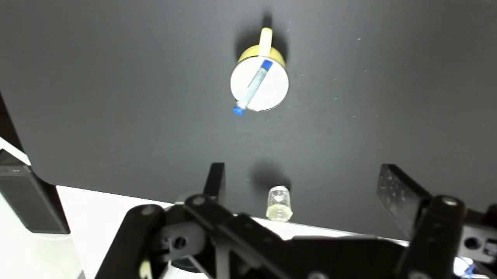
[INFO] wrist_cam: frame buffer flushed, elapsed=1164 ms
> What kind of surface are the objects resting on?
A flat, dark grey tabletop
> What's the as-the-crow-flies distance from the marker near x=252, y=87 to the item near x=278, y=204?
I get 29.7 cm.
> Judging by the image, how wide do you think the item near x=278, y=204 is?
Something like 5.2 cm.
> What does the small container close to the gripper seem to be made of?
It seems to be made of clear plastic or glass.
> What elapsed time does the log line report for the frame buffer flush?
The log line reports an elapsed time of 1164 ms.
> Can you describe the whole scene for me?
The camera looks down at a dark grey surface with a round yellow and white object on it, and a white and blue marker lies across the top of that object. A small clear container stands nearer the black gripper, whose parts fill much of the bottom edge. Beyond the dark surface, some bright white areas show at the bottom and lower left.
